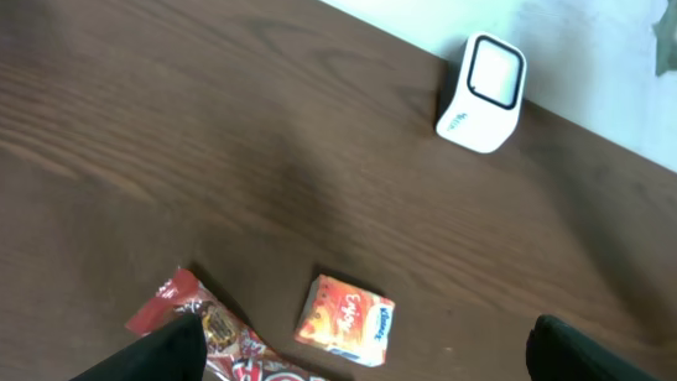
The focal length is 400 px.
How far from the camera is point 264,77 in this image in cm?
44.5

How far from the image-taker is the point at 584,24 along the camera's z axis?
1.614 ft

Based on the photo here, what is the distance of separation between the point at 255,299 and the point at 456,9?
0.432 meters

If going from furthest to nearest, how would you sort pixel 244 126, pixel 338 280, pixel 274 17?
pixel 274 17 > pixel 244 126 > pixel 338 280

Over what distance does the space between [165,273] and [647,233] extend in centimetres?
63.3

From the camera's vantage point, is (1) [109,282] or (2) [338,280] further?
(2) [338,280]

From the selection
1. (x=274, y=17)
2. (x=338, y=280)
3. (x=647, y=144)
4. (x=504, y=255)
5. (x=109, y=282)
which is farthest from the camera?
(x=647, y=144)

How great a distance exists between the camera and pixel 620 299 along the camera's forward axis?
0.475 metres

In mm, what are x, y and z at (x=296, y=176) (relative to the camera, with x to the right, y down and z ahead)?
(-41, -14, 401)

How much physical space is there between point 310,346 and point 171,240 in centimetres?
14.2

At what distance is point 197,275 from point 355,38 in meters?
0.359

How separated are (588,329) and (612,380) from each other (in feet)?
1.522

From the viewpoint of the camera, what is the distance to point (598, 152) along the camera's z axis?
0.604 m

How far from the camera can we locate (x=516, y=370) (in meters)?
0.383

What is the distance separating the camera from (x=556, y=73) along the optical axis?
557mm

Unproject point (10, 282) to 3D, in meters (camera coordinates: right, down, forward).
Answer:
(-0.223, 0.063, 0.286)

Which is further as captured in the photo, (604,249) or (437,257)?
(604,249)

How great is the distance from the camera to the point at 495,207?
0.475 meters

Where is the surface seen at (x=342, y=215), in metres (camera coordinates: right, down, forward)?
(0.004, 0.025, 0.399)

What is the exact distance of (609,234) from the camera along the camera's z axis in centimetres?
52.3

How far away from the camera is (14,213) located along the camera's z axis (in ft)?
1.004

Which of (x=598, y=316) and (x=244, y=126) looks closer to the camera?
(x=244, y=126)

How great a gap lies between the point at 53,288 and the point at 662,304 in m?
0.666
